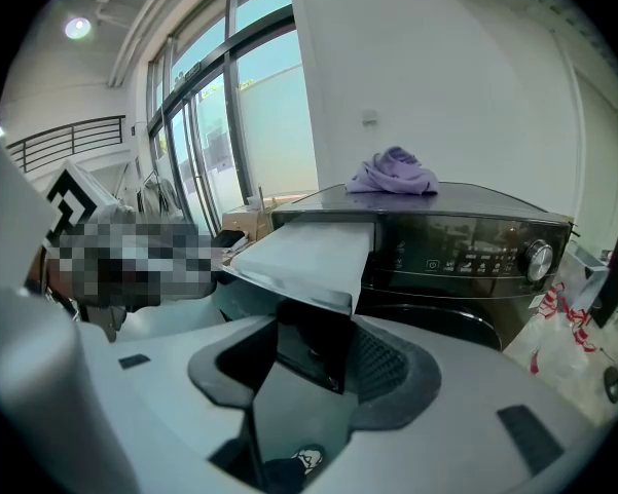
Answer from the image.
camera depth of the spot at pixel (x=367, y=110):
690 millimetres
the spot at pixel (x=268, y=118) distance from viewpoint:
1161 millimetres
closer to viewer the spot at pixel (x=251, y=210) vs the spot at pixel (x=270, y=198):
the spot at pixel (x=251, y=210)
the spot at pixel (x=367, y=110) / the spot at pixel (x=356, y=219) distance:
933 millimetres
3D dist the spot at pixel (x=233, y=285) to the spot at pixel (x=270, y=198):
1538 millimetres
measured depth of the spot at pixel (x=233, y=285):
124 millimetres
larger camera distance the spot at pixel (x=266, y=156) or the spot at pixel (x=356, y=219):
the spot at pixel (x=266, y=156)
